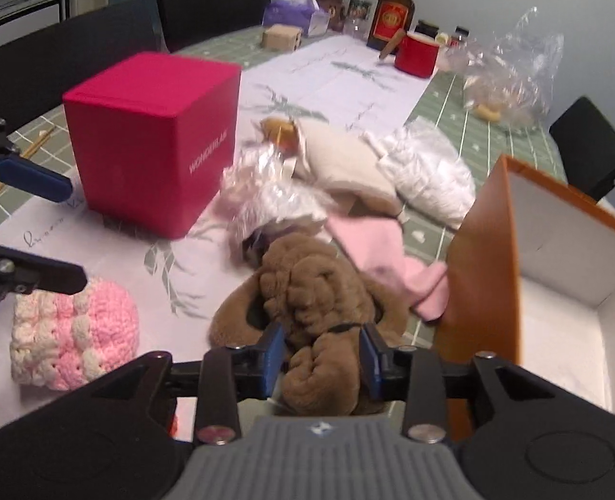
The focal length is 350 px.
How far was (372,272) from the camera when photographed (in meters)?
0.295

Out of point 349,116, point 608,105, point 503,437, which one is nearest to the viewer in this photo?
point 503,437

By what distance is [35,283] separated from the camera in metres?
0.122

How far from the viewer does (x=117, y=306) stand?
0.208 m

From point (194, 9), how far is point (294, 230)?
2.354ft

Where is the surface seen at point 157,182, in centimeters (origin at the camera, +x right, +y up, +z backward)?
(-11.4, 5.1, -25.2)

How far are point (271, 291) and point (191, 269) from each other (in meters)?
0.085

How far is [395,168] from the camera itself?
0.369 m

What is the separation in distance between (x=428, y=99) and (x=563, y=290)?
0.464 meters

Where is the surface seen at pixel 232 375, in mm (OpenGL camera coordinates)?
(-20, -32, -88)

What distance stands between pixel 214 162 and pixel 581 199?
1.104ft

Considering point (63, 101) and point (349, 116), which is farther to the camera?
point (349, 116)

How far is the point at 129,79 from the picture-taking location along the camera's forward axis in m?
0.245

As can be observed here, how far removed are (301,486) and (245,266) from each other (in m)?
0.253

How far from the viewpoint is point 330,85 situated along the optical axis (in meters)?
0.583

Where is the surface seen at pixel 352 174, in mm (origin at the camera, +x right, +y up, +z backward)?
(41, 70, -328)

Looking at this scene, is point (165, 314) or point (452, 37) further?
point (452, 37)

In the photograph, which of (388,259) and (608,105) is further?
(608,105)

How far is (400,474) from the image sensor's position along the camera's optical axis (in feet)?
0.136

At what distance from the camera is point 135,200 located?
10.71 inches

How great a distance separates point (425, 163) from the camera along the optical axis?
367mm

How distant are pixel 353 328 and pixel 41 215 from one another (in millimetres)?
312

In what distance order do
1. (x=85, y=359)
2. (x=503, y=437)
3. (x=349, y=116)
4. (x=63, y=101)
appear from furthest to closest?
(x=349, y=116)
(x=63, y=101)
(x=85, y=359)
(x=503, y=437)
